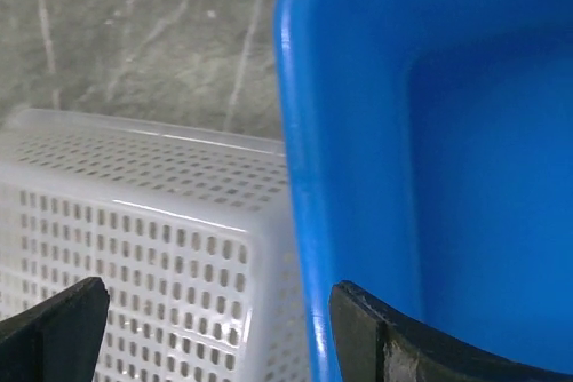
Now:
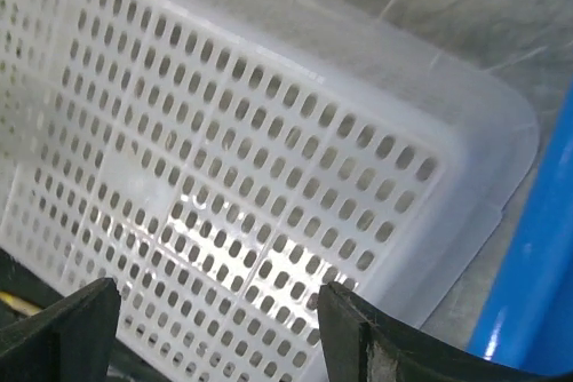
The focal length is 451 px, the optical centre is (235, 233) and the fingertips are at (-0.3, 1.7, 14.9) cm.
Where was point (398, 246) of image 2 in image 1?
[249, 318]
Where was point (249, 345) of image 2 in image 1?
out of view
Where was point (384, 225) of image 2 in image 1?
[234, 305]
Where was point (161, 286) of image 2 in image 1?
out of view
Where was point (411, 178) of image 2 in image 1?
[236, 263]
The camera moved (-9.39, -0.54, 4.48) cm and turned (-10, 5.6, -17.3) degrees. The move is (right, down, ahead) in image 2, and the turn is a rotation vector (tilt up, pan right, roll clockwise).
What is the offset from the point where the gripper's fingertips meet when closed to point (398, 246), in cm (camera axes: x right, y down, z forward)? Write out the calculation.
Match in image 1: (249, 318)
Lens distortion: small
Corrected for the turn = (249, 318) rotated by (10, -5.6, 17.3) degrees = (192, 233)
Shift in x = 192 - 398 = -206 px
Pixels from centre = 192 - 235 = -43 px
Depth = (focal length × move right - pixels from centre × move ahead) / shift = (451 × (-9.39) - (-43) × 4.48) / (-206) = (-4234.89 - (-192.64)) / (-206) = -4042.25 / (-206) = 19.6 cm
Right of the camera = (x - centre x) × depth / focal length = (398 - 235) × 19.6 / 451 = 7.1 cm
Down from the camera = (y - centre y) × depth / focal length = (246 - 233) × 19.6 / 451 = 0.6 cm
From the fingertips = (right, down, depth) - fingertips = (7.1, 0.6, 19.6) - (-0.3, 1.7, 14.9) = (7.4, -1.1, 4.7) cm
Is that point where the fingertips would close? no
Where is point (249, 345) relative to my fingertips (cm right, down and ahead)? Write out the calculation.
Match in image 1: out of view, so can't triangulate
Depth ≈ 23.8 cm
Right of the camera = (x - centre x) × depth / focal length = (249 - 235) × 23.8 / 451 = 0.7 cm
Down from the camera = (y - centre y) × depth / focal length = (345 - 233) × 23.8 / 451 = 5.9 cm
From the fingertips = (right, down, depth) - fingertips = (0.7, 5.9, 23.8) - (-0.3, 1.7, 14.9) = (1.0, 4.2, 8.9) cm
Is that point where the fingertips would close? no
